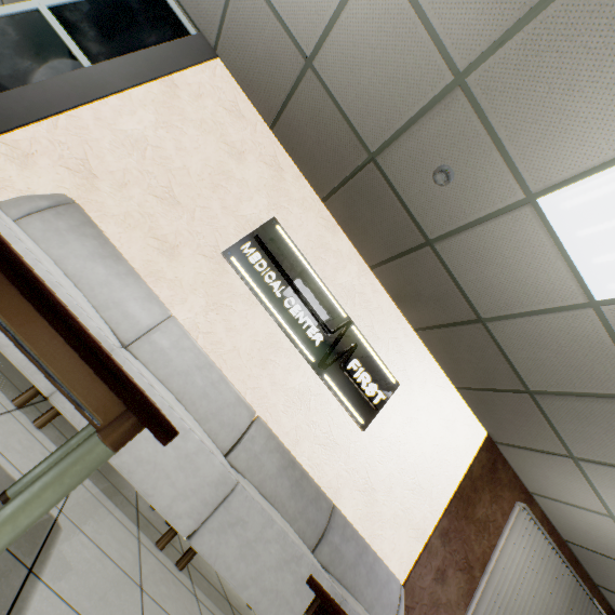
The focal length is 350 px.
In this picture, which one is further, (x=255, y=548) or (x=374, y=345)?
(x=374, y=345)

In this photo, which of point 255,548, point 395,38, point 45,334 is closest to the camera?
point 45,334

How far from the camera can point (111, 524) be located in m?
1.81

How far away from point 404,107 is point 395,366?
9.15ft

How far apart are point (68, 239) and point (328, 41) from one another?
2646mm

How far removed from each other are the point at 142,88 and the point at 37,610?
13.1 feet

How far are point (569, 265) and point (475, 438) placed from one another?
2.90 m

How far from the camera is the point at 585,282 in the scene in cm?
268

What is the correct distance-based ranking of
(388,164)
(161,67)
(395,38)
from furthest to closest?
(161,67) → (388,164) → (395,38)

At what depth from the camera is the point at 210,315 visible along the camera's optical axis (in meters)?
3.36

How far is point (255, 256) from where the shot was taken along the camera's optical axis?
3.55 m

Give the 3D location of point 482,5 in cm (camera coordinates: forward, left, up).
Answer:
(210, -106, 183)

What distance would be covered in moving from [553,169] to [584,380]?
2050 mm

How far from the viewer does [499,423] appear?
175 inches

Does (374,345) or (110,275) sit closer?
(110,275)

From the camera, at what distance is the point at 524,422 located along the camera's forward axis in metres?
4.12

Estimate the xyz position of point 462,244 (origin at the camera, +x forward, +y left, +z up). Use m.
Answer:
(3.21, -1.44, 0.58)

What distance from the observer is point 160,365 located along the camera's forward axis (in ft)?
9.22

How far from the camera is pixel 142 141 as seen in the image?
11.0 feet

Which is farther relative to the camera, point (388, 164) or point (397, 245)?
point (397, 245)

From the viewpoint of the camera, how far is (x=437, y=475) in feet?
14.1

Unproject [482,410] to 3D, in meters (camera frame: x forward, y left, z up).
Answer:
(4.52, -2.29, -1.34)

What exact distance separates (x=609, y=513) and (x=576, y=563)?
1.81 meters
